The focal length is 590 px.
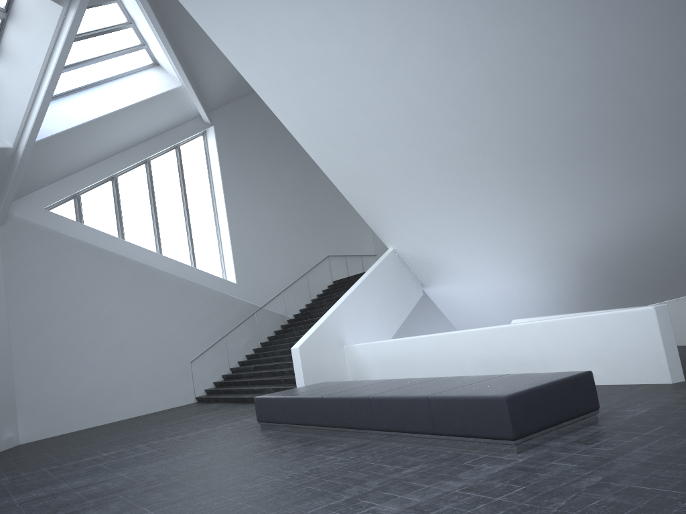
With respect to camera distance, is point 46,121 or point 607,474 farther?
point 46,121

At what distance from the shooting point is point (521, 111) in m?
10.0

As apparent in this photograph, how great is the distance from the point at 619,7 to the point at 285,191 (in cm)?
1744

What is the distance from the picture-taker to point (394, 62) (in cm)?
1066

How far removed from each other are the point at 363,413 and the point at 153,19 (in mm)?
11306

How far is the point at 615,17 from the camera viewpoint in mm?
7582

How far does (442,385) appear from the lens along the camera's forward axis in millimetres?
7565

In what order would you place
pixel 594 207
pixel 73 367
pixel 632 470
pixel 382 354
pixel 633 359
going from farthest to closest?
pixel 73 367 > pixel 382 354 > pixel 594 207 > pixel 633 359 > pixel 632 470

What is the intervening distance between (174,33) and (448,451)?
13.9 metres

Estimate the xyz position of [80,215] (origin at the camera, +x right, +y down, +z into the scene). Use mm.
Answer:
(-7783, -1243, 17630)

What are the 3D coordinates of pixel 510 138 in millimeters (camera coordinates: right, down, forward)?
(3047, -2147, 10788)

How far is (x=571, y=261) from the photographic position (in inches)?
529

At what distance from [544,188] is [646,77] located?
3630 millimetres

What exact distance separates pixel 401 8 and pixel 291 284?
14.8 meters

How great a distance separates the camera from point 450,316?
2122 centimetres

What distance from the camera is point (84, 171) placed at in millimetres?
17453

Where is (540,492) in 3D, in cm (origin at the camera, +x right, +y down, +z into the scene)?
(151, 181, 455)

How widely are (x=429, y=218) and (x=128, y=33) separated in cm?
972

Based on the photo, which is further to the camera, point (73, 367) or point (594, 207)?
point (73, 367)

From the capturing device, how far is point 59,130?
15.3 metres

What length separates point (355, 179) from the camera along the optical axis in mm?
15597

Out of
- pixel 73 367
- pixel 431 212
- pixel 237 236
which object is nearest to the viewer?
pixel 431 212

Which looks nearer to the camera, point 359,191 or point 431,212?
point 431,212
